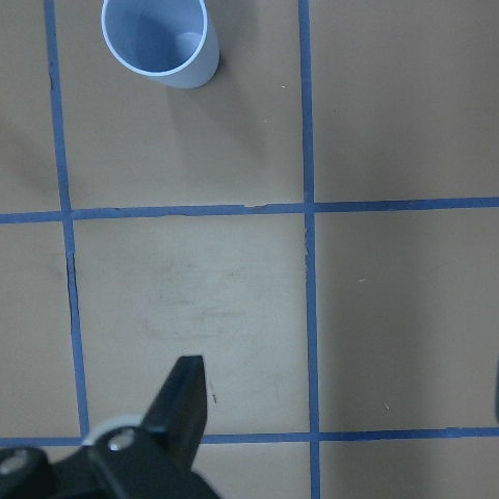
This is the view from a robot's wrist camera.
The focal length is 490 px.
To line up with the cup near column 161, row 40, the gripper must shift left.
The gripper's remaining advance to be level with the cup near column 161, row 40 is 32.3 centimetres.
